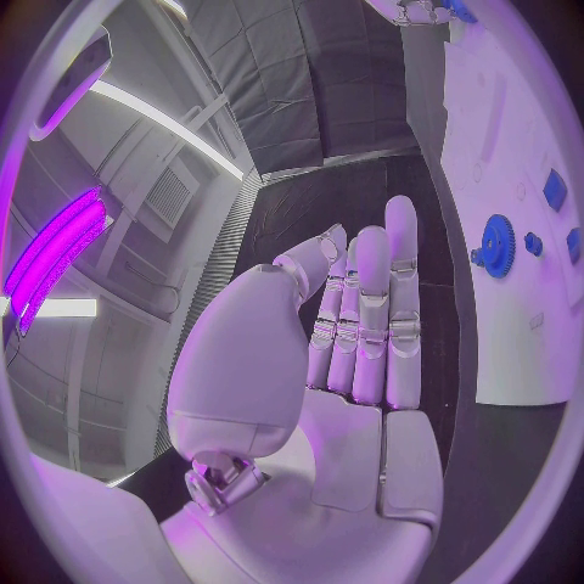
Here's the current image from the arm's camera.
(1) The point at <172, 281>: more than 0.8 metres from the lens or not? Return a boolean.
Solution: true
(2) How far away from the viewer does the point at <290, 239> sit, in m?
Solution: ~1.02 metres
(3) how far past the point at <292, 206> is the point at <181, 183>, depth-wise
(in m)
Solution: ~0.29 metres
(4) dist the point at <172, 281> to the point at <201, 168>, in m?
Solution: ~1.15 metres
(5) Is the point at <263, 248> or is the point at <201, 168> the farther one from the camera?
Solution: the point at <201, 168>
